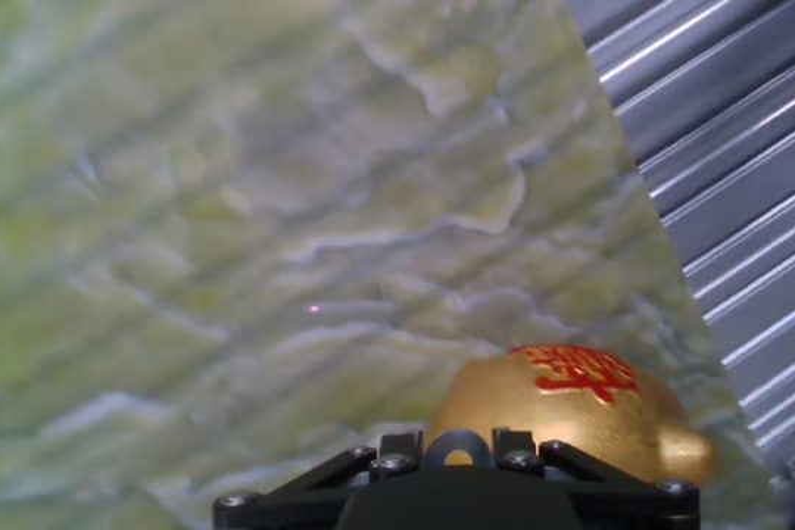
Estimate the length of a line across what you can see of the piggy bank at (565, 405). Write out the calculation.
Actual size ~ 12.3 cm
Endpoints: (451, 387), (688, 426)
Size in pixels = sqrt((688 - 451)**2 + (426 - 387)**2) = 240 px
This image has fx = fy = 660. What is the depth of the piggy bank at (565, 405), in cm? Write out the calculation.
Distance from the camera = focal length * actual size / size in pixels = 660 * 12.3 / 240 = 33.8 cm
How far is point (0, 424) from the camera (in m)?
0.337
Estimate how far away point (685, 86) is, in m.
0.398
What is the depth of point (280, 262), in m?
0.356
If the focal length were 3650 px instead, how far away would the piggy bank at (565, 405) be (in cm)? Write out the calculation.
Distance from the camera = focal length * actual size / size in pixels = 3650 * 12.3 / 240 = 187.1 cm
